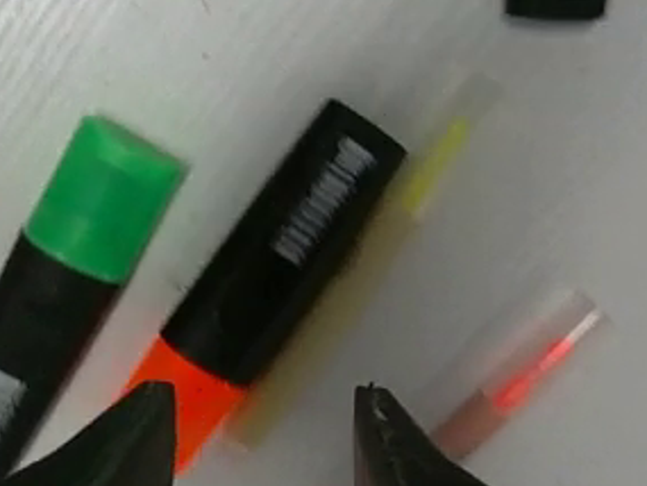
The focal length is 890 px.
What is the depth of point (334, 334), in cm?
24.0
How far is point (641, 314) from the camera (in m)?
0.246
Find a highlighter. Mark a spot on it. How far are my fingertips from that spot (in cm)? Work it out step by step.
Where the fingertips would meet: pixel (261, 406), depth ≈ 14.9 cm
Highlighter: pixel (293, 239), depth ≈ 21.6 cm
Forward = object depth - fingertip depth = 21.6 - 14.9 = 6.7 cm
Right of the fingertips ≈ 0.5 cm
Down from the fingertips ≈ -3.3 cm
Straight-line distance = sqrt(forward^2 + right^2 + down^2) = sqrt(6.7^2 + 0.5^2 + (-3.3)^2) = 7.5 cm
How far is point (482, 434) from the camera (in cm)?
24.9
